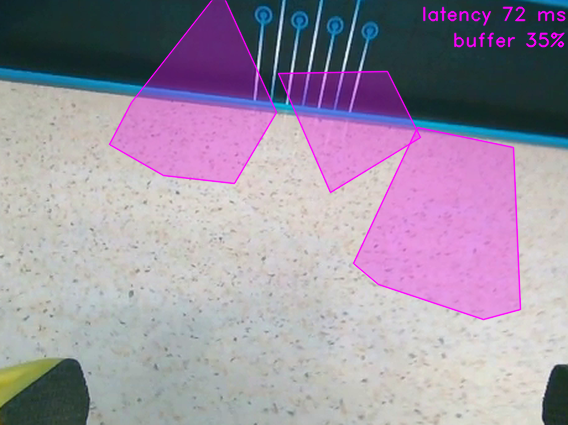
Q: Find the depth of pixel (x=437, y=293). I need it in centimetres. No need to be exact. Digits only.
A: 36
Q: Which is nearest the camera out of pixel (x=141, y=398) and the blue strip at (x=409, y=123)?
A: pixel (x=141, y=398)
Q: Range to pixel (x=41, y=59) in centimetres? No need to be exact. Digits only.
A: 52
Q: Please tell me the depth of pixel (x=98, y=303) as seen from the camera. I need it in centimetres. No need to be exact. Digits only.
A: 32
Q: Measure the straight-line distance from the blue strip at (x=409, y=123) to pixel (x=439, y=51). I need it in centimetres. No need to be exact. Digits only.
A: 9
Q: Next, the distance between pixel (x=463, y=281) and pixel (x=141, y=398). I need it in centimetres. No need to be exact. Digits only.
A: 24
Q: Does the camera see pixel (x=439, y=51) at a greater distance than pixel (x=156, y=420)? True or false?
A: true
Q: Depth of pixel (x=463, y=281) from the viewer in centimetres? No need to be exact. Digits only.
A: 37
